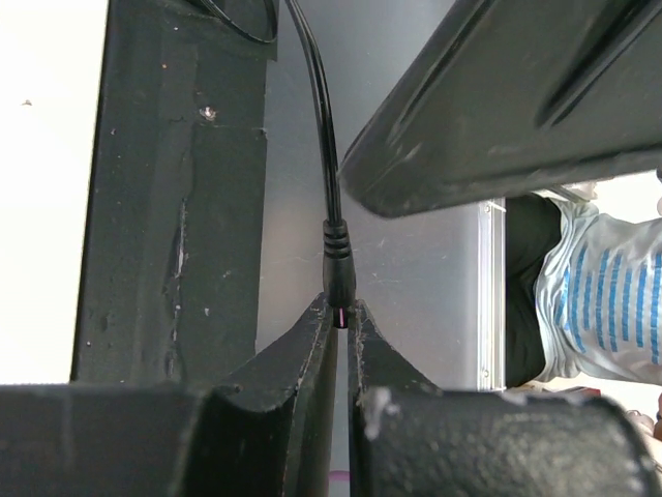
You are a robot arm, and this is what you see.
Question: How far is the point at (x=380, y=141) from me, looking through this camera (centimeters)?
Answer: about 7.8 cm

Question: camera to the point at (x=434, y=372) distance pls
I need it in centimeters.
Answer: about 57.1 cm

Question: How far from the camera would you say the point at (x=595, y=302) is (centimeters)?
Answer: about 80.3 cm

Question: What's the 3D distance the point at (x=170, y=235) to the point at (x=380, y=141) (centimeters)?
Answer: about 28.8 cm

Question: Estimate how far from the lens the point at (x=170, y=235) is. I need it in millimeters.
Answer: about 336 mm

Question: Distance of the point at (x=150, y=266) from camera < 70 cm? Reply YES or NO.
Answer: YES

